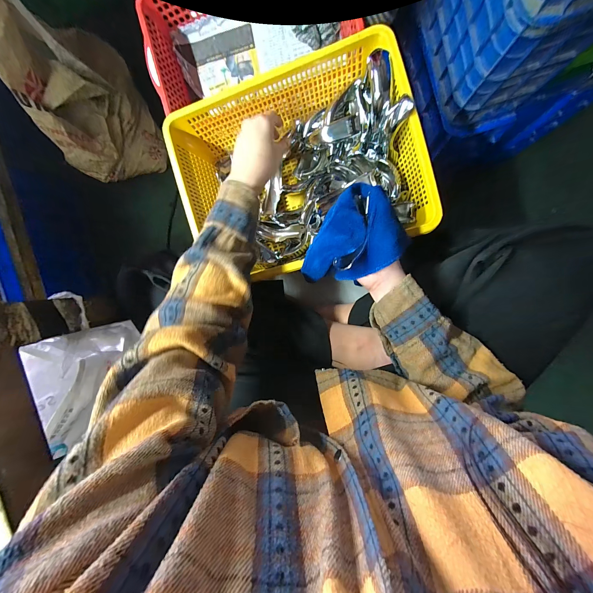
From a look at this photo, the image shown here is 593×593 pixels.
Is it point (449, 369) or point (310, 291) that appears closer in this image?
point (449, 369)

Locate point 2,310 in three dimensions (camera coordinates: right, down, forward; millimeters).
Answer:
(-331, 16, 288)

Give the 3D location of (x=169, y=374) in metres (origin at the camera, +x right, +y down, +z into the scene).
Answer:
(-0.126, 0.077, 0.254)

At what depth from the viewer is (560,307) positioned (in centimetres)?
36.7

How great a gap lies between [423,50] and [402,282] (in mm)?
659

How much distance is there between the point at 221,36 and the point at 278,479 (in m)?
0.78

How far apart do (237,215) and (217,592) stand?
0.35m

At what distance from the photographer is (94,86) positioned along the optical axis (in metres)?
0.80

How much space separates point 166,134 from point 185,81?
8.55 inches

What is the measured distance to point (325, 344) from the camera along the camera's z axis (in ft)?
1.46

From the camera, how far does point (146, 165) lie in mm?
1065

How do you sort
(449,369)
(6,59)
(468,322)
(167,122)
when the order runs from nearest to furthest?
1. (449,369)
2. (468,322)
3. (167,122)
4. (6,59)

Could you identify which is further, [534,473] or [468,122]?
[468,122]

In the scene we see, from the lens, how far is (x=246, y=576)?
0.15 m

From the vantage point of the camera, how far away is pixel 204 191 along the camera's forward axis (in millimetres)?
488

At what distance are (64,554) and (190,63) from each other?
0.75 metres

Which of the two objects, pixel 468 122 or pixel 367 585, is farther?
pixel 468 122

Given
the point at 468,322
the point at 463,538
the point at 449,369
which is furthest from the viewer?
the point at 468,322

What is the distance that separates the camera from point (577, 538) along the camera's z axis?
149 millimetres

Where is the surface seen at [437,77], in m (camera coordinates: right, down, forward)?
(0.325, -0.505, 0.592)

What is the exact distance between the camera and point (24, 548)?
140 mm

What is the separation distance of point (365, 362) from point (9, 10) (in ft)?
4.25

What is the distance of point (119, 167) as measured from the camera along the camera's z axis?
1018 mm
